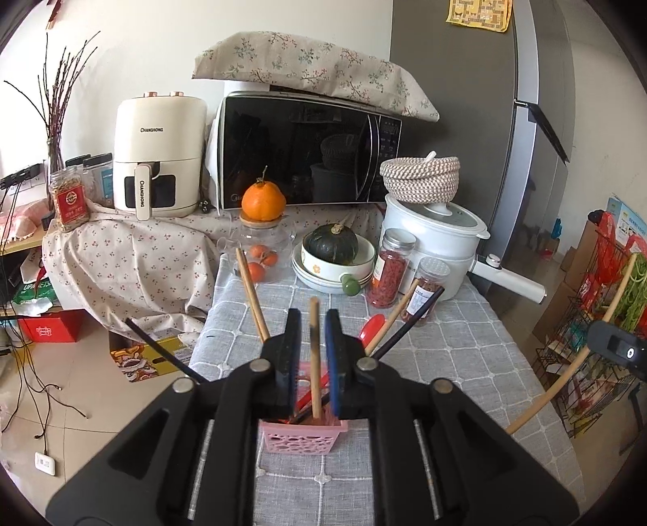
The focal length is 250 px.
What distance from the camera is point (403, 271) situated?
1.405 feet

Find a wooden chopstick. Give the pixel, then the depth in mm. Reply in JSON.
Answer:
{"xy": [314, 364], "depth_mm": 123}

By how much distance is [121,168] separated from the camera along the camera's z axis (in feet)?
1.35

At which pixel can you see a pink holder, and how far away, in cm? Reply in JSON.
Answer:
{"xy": [301, 438], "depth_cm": 18.6}

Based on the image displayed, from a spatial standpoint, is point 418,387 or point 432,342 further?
point 432,342

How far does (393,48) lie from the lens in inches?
27.17

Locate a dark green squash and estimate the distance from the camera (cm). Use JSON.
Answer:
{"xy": [332, 242], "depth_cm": 47.1}

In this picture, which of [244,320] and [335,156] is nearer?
[244,320]

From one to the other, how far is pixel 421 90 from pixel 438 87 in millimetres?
189

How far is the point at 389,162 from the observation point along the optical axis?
467 millimetres

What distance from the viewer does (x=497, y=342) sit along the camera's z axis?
373 millimetres

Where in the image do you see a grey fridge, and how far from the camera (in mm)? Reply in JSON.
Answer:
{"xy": [464, 101], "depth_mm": 521}

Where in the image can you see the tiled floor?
(61, 380)

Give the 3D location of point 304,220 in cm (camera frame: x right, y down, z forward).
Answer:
(-2.0, -8.6, 62.9)

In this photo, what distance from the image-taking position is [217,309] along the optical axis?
41.4 centimetres

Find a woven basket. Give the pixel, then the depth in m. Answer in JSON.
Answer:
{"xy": [420, 178], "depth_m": 0.426}

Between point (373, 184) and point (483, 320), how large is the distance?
43.3 cm

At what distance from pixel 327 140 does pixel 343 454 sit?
0.58 metres

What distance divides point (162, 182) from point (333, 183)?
40.6cm

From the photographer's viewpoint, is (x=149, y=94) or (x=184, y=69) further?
(x=184, y=69)

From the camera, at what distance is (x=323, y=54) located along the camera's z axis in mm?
393

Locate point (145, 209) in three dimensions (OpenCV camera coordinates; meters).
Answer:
(-0.340, -0.092, 0.419)

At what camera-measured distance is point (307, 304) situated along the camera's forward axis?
0.45 meters
